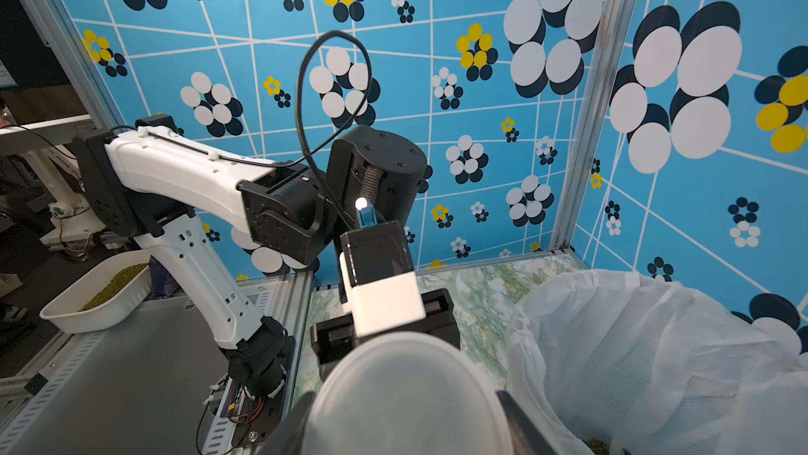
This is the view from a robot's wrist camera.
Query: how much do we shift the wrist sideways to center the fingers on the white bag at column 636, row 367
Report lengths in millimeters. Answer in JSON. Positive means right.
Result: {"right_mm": 296}
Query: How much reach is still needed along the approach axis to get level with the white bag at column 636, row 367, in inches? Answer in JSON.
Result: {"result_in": 8.1}
